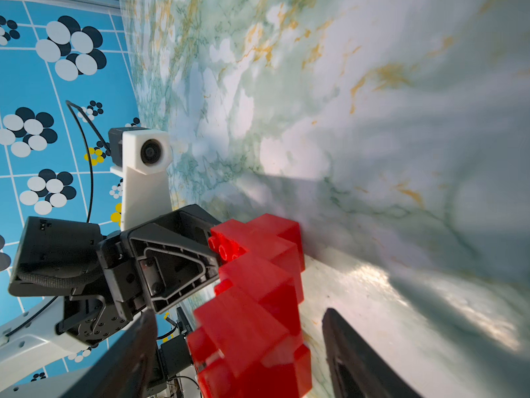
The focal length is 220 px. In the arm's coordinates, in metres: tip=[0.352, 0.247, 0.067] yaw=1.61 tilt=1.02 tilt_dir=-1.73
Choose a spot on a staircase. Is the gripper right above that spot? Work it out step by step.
Staircase: pixel (258, 310)
Going straight down, the gripper lands at: (235, 321)
Offset right in the picture ≈ 0.008 m
Offset up in the picture ≈ 0.010 m
Picture right, in the arm's axes = (cos(yaw), sin(yaw)) = (cos(1.61), sin(1.61)) = (-0.039, 0.999)
Picture up, in the arm's axes = (-sin(yaw), cos(yaw)) = (-0.999, -0.039)
Move = offset right × picture right + offset up × picture up = 0.008 × (-0.039, 0.999) + 0.010 × (-0.999, -0.039) = (-0.010, 0.008) m
Goal = tip + move = (0.352, 0.247) + (-0.010, 0.008) = (0.342, 0.255) m
Distance to move = √((-0.010)² + 0.008²) = 0.013 m
Lined up (within 0.02 m)? 0.013 < 0.02, so yes
